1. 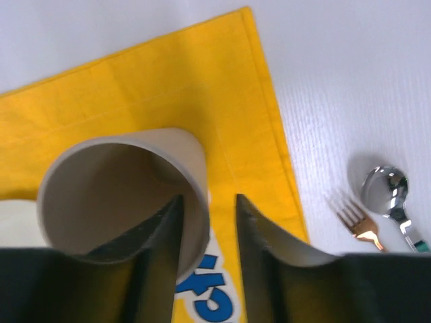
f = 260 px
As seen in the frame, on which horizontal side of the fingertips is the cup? left
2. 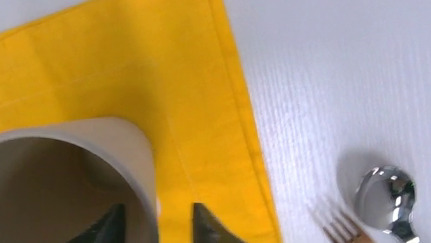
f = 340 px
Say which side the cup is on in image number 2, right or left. left
